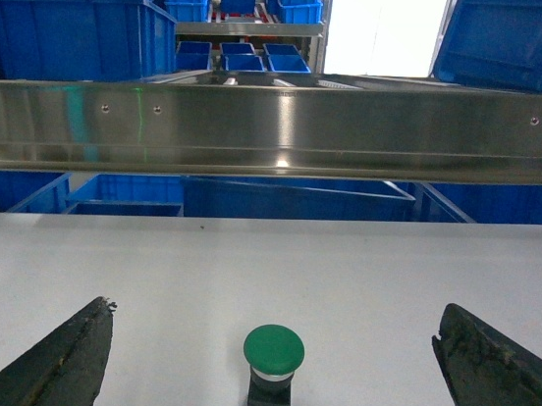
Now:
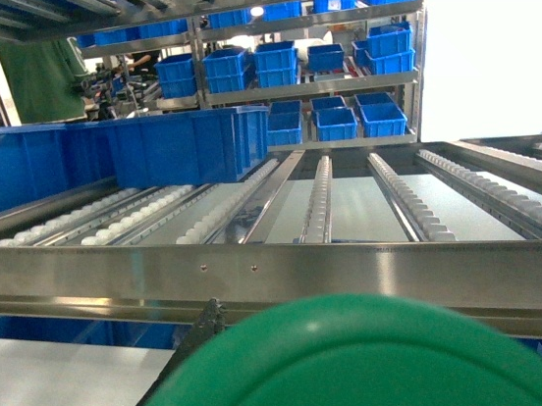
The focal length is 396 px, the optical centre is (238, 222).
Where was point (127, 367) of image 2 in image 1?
[19, 227]
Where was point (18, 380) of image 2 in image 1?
out of view
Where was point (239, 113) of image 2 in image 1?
[145, 5]
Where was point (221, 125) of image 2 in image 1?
[126, 16]
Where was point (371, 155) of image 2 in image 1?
[275, 80]
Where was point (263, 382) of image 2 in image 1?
moved
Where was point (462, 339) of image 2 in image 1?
on the gripper
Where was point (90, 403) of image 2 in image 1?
out of view
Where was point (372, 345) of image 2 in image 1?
on the gripper
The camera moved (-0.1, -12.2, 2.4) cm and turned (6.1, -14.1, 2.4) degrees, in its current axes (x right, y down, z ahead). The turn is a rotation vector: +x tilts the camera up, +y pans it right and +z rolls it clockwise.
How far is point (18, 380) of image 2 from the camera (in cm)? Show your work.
Same point in image 1: out of view, so can't triangulate
Depth by eye ≈ 52.5 cm
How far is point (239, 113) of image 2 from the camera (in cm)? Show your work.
Same point in image 1: (145, 5)
Lens distortion: small
Without the rotation = (145, 5) rotated by (-6.1, 14.1, -2.4) degrees = (239, 64)
Disparity in y = 64 − 113 = -49 px
Pixels from centre = 64 − 222 = -158 px
Depth = (focal length × move down − pixels from centre × move ahead) / disparity = (396 × (-12.2) − (-158) × 2.4) / (-49) = (-4831.2 − (-379.2)) / (-49) = -4452 / (-49) = 90.9 cm
